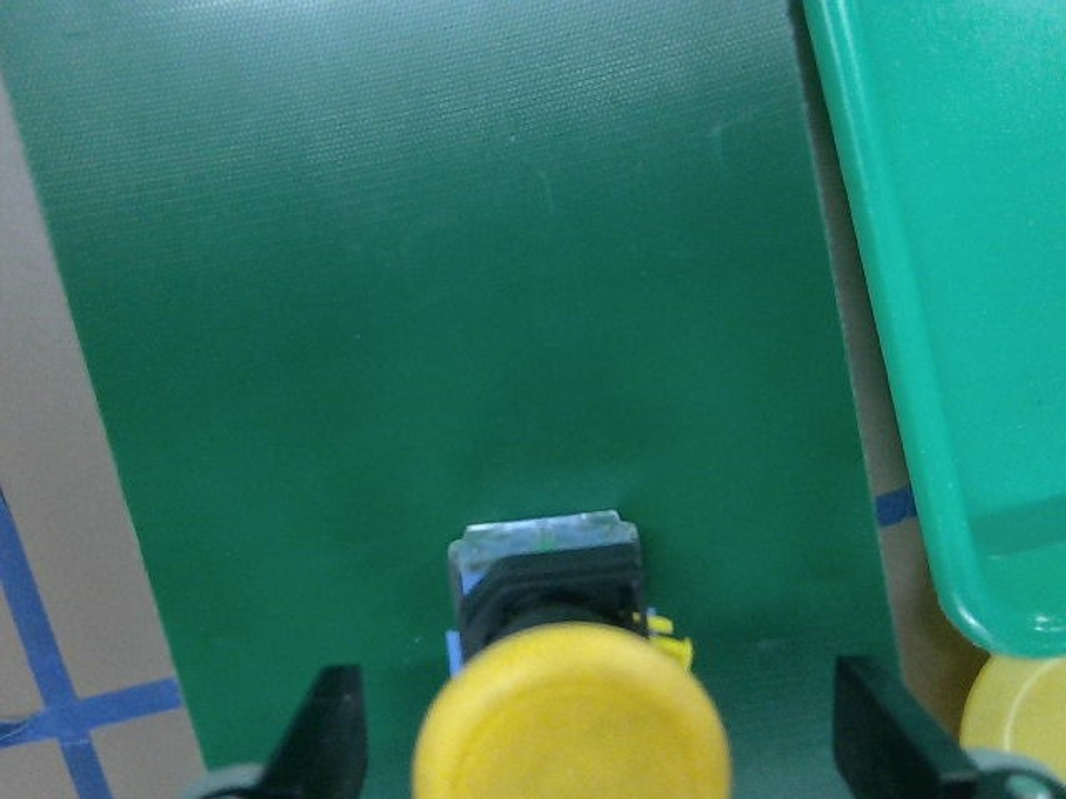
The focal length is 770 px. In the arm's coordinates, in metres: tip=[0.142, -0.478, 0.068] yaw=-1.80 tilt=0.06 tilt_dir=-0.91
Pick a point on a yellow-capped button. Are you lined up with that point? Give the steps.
Yellow-capped button: pixel (568, 711)
Spot straight below the gripper: (593, 678)
Offset right in the picture ≈ -0.008 m
Offset up in the picture ≈ 0.013 m (measured in the arm's xy plane; from this camera angle, the point appears below the landing spot)
Picture right, in the arm's axes = (cos(yaw), sin(yaw)) = (cos(-1.80), sin(-1.80)) = (-0.227, -0.974)
Picture up, in the arm's axes = (-sin(yaw), cos(yaw)) = (0.974, -0.227)
Move = offset right × picture right + offset up × picture up = -0.008 × (-0.227, -0.974) + 0.013 × (0.974, -0.227) = (0.014, 0.005) m
Target = tip + move = (0.142, -0.478) + (0.014, 0.005) = (0.156, -0.473) m
Distance to move = √(0.014² + 0.005²) = 0.015 m
Lined up (within 0.02 m)? 0.015 < 0.02, so yes
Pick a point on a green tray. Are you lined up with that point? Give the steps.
Green tray: pixel (945, 92)
Spot straight below the gripper: (593, 678)
Offset right in the picture ≈ 0.107 m
Offset up in the picture ≈ 0.137 m
Picture right, in the arm's axes = (cos(yaw), sin(yaw)) = (cos(-1.80), sin(-1.80)) = (-0.227, -0.974)
Picture up, in the arm's axes = (-sin(yaw), cos(yaw)) = (0.974, -0.227)
Move = offset right × picture right + offset up × picture up = 0.107 × (-0.227, -0.974) + 0.137 × (0.974, -0.227) = (0.109, -0.135) m
Target = tip + move = (0.142, -0.478) + (0.109, -0.135) = (0.251, -0.613) m
Distance to move = √(0.109² + (-0.135)²) = 0.174 m
Lined up (within 0.02 m)? 0.174 ≥ 0.02, so no
